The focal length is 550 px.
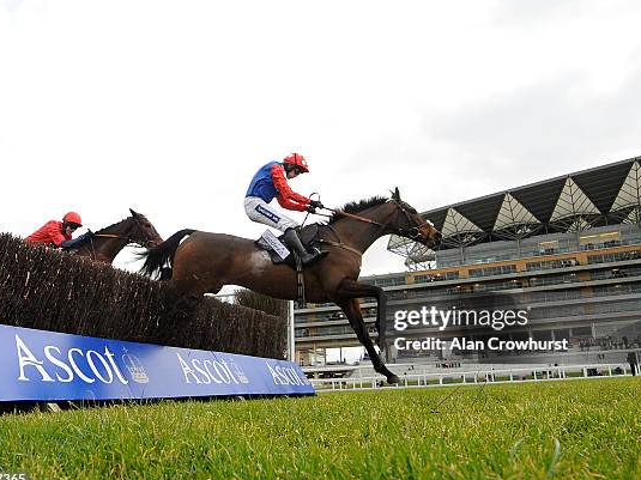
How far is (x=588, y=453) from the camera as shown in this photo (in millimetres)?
1945

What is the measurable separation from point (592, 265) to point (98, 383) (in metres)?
79.0

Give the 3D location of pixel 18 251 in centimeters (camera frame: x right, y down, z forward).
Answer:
(-384, 15, 697)

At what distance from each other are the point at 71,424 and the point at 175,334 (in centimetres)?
700

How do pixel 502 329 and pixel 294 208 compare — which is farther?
pixel 502 329

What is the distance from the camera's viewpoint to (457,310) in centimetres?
3752

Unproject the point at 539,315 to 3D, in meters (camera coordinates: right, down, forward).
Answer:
(28.12, 9.69, 71.15)

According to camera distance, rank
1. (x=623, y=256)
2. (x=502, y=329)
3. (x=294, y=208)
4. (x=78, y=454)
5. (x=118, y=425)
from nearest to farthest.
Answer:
1. (x=78, y=454)
2. (x=118, y=425)
3. (x=294, y=208)
4. (x=502, y=329)
5. (x=623, y=256)

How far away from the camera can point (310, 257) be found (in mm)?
7794

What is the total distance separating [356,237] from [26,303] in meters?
4.63

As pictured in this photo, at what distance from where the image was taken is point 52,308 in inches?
293

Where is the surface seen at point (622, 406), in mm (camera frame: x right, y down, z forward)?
(2099, 1159, 3859)

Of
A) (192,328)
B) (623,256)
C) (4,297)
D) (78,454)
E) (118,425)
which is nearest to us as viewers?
(78,454)

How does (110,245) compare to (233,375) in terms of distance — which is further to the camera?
(110,245)

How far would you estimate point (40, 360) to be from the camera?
5570 millimetres

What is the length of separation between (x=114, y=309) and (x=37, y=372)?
10.1 feet

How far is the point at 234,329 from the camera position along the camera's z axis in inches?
471

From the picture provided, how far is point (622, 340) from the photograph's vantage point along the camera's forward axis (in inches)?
1812

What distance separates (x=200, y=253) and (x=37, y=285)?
2255mm

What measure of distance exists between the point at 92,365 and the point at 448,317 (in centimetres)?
3230

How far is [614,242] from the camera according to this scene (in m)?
79.3

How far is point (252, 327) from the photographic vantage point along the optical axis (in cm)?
1276

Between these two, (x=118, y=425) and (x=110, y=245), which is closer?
(x=118, y=425)
